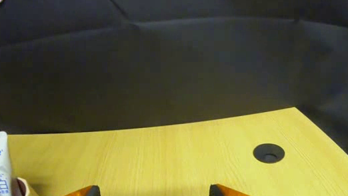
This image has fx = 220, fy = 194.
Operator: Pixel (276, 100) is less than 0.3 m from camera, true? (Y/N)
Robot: N
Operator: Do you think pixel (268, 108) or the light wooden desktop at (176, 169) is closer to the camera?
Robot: The light wooden desktop at (176, 169)
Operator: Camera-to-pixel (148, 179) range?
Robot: 0.309 m
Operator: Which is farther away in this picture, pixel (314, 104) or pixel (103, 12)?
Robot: Pixel (314, 104)
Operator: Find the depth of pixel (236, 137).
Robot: 0.389 m
